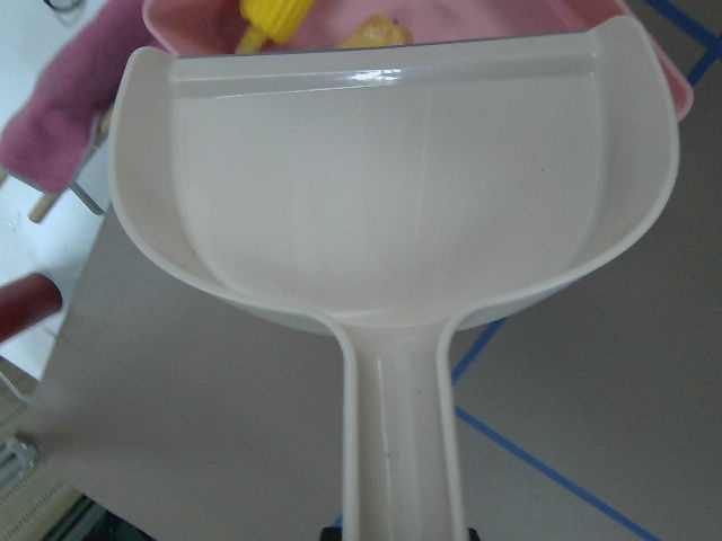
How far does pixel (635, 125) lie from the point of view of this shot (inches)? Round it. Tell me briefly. Along the camera's viewing axis, pixel (635, 125) is 9 inches out.
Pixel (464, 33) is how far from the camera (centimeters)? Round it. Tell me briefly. Pixel (464, 33) lies at roughly 43 centimeters from the camera.
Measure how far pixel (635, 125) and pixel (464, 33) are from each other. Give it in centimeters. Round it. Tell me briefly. The distance separating pixel (635, 125) and pixel (464, 33) is roughly 25 centimeters.
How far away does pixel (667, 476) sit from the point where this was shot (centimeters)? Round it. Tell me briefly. Pixel (667, 476) sits 55 centimeters from the camera.
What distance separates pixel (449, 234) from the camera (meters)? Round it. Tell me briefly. In camera coordinates, pixel (449, 234) has a depth of 0.23 meters.
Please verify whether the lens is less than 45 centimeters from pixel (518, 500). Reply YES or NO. NO.
